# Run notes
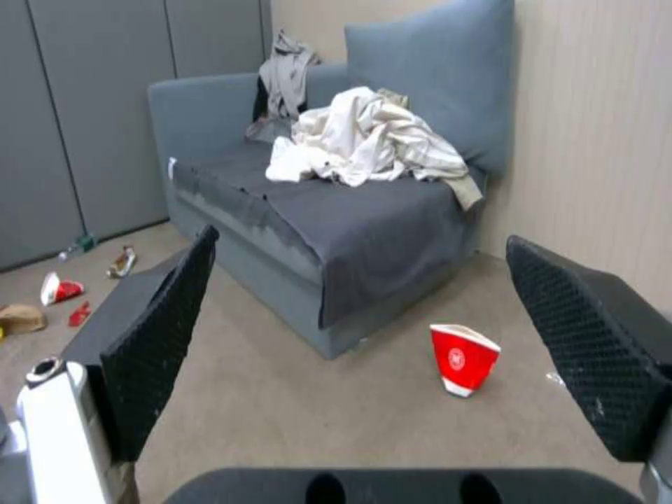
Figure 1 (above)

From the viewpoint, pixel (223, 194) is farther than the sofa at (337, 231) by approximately 0.33 m.
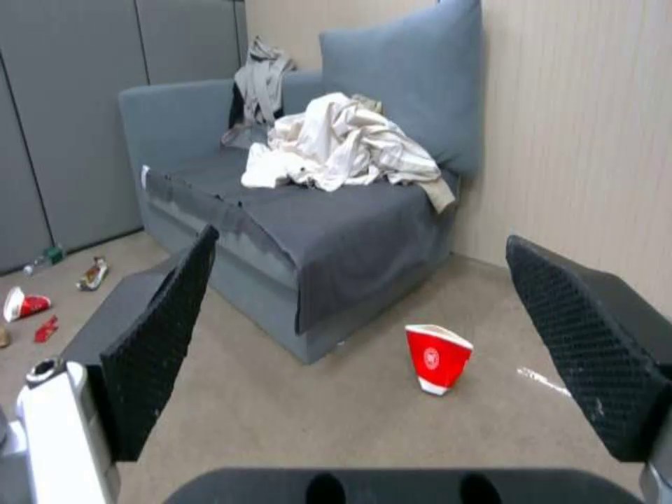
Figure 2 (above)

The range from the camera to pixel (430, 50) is 1.08 m.
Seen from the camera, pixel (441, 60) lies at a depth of 1.08 m.
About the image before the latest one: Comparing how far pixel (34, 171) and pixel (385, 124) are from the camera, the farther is pixel (34, 171).
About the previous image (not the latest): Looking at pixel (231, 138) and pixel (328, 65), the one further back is pixel (231, 138).
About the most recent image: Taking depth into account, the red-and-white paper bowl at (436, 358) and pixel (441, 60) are 0.71 m apart.
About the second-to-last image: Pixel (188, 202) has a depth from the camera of 1.49 m.
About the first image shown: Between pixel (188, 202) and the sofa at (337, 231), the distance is 0.97 m.
